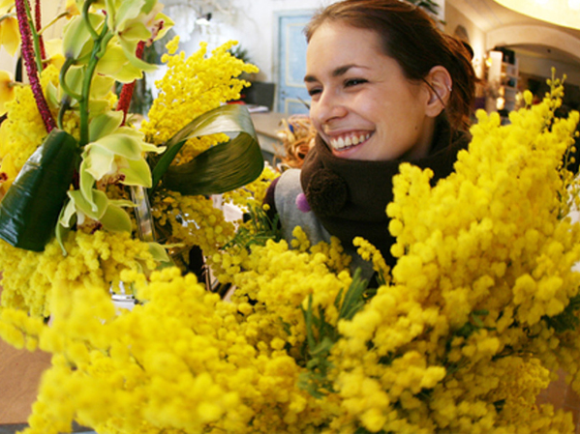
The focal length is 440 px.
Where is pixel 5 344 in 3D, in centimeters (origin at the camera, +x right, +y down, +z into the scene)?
(-53, 24, 79)

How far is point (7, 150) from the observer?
54 centimetres

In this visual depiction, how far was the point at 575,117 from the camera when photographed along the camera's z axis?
0.39 meters

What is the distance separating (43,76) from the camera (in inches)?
19.2

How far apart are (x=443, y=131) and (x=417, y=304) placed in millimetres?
493

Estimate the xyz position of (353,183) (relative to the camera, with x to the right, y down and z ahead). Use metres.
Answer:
(0.09, -0.05, 0.65)

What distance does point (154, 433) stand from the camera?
1.11ft

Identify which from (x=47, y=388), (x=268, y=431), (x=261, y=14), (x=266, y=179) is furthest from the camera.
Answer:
(x=261, y=14)

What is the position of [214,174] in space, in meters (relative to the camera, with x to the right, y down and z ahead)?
(-0.11, -0.06, 0.65)

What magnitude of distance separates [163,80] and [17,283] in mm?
349

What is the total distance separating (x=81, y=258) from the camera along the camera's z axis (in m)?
0.48

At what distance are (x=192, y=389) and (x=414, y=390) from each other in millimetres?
154

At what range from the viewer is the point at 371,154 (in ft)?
2.20

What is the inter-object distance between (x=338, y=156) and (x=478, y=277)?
0.38 meters

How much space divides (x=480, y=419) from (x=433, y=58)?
55cm

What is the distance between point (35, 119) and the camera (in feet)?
1.61

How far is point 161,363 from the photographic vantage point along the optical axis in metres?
0.24

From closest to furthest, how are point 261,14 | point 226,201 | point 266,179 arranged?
point 226,201, point 266,179, point 261,14

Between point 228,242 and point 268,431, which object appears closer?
point 268,431

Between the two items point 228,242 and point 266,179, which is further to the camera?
point 266,179

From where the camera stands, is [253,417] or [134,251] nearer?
[253,417]

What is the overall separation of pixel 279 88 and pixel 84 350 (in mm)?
4227

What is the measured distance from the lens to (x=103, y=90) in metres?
0.48
